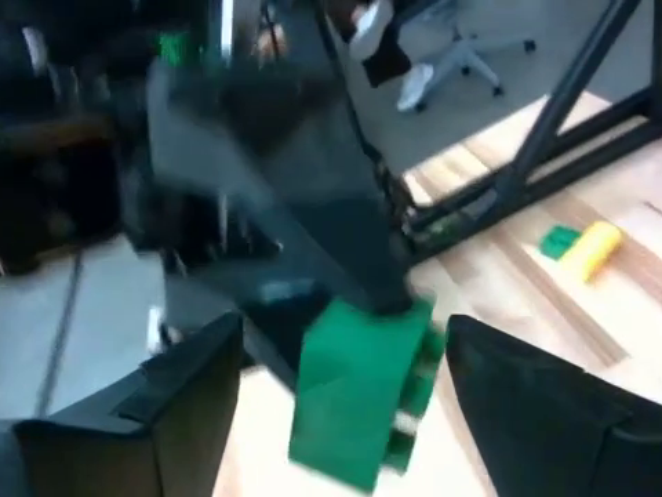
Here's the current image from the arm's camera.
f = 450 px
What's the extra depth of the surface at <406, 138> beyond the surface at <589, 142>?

66 inches.

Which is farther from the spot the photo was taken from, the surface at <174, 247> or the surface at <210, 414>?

The surface at <174, 247>.

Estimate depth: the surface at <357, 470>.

3 inches.

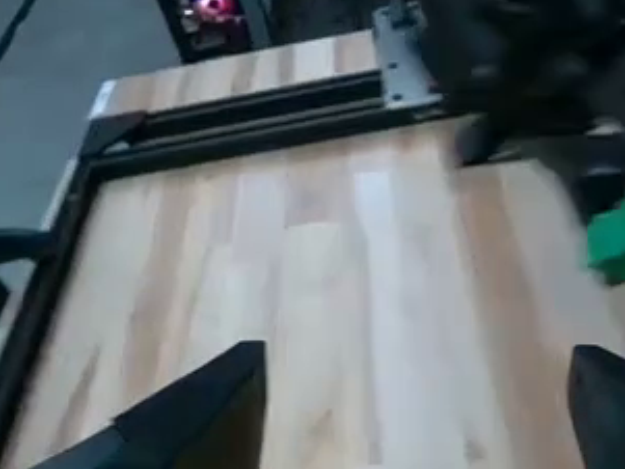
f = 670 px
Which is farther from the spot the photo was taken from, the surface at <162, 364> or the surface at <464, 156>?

The surface at <162, 364>.

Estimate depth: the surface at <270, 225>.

22 inches.

